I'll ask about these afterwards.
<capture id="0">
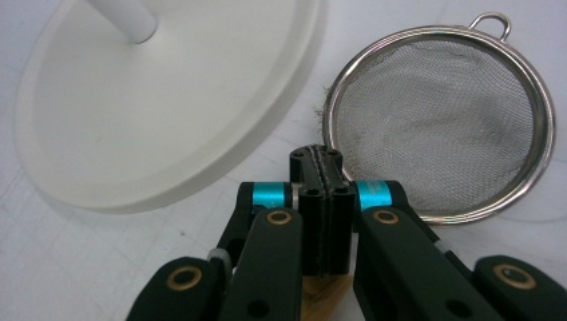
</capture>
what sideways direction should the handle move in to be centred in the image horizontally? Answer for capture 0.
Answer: Left.
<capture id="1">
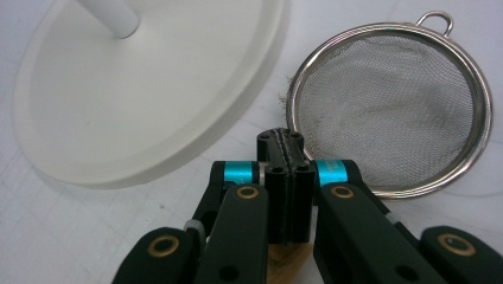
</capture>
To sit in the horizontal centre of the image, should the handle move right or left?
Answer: Left.
